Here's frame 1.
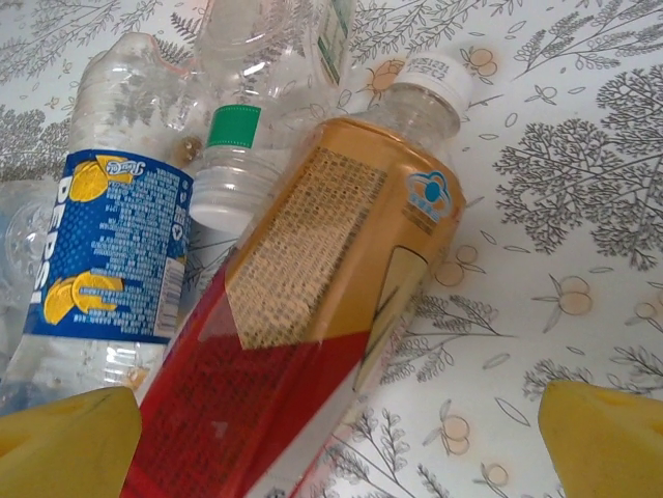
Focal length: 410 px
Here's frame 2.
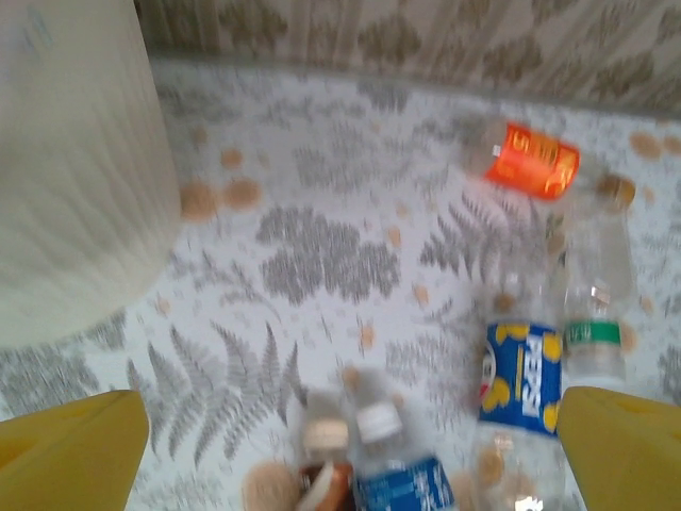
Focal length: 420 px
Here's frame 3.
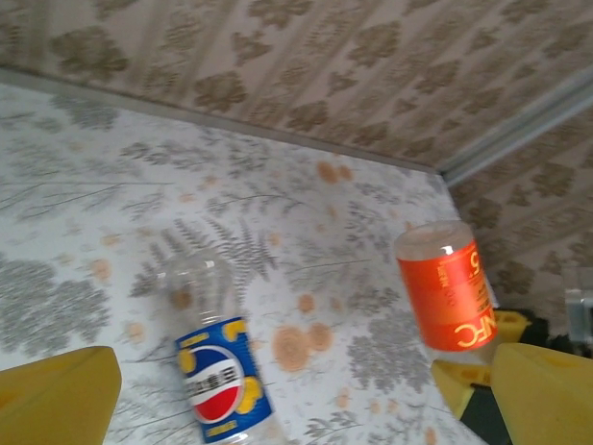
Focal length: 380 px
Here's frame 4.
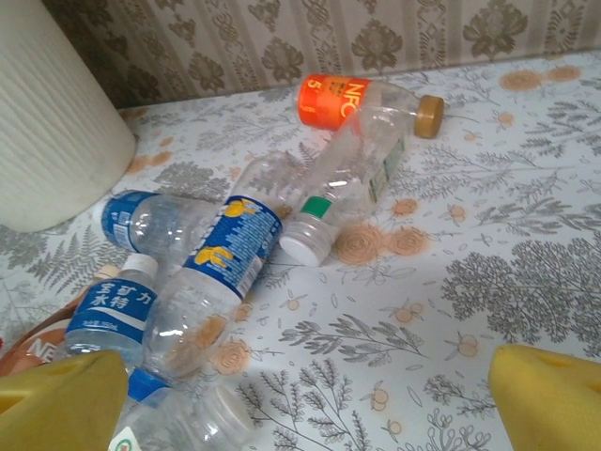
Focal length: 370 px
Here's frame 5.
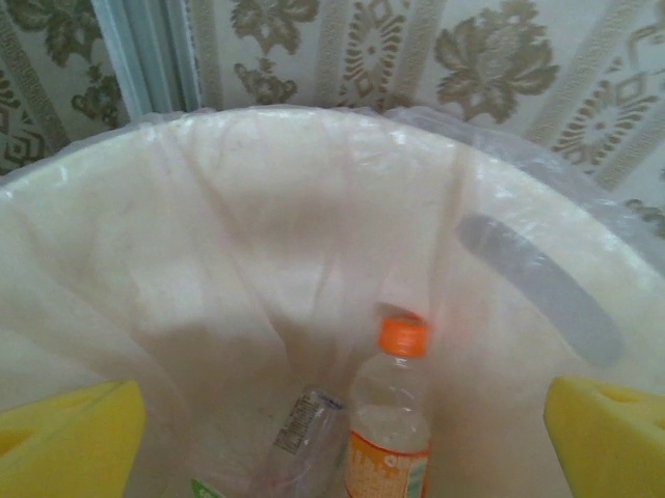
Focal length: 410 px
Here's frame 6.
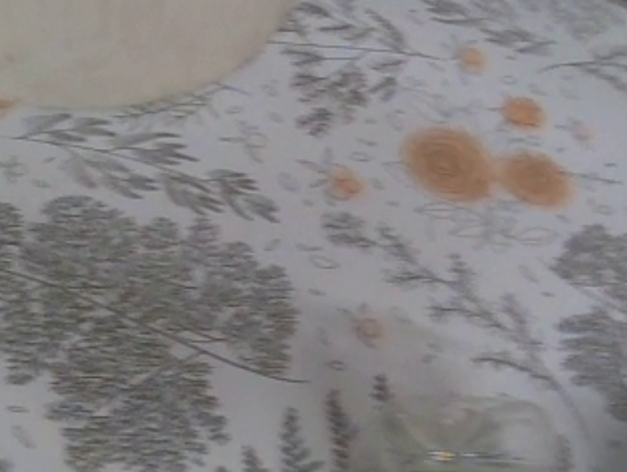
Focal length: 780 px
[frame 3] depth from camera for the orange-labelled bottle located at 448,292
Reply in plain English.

Approximately 26.1 cm.

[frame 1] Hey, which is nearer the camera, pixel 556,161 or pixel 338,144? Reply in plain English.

Looks like pixel 338,144.

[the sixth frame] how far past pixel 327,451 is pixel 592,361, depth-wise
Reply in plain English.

Looks like 4.8 cm.

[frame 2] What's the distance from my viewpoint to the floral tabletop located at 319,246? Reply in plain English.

Estimated at 36.4 cm.

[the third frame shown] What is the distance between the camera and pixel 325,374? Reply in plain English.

Depth: 38.8 cm.

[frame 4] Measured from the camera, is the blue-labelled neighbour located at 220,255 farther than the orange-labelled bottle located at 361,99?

no

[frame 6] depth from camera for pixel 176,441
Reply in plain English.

The camera is 25.5 cm from pixel 176,441.

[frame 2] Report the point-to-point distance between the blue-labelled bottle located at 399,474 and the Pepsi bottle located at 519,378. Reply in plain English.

10.7 cm or so.

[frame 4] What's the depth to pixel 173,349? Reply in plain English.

26.3 cm or so.

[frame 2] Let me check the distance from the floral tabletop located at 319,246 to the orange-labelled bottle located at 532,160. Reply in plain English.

That's roughly 20.4 cm.

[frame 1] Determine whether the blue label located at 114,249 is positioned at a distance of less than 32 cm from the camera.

yes

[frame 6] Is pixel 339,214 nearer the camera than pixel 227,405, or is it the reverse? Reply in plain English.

Pixel 227,405 is in front.

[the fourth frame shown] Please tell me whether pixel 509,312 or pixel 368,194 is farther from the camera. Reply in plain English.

Pixel 368,194 is further.

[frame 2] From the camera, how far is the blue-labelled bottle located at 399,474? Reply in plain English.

I'd say 25.6 cm.

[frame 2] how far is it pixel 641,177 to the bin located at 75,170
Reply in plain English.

That's roughly 53.0 cm.

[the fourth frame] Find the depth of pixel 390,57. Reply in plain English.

The camera is 49.8 cm from pixel 390,57.

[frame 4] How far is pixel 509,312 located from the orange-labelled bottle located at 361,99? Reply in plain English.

Roughly 23.8 cm.

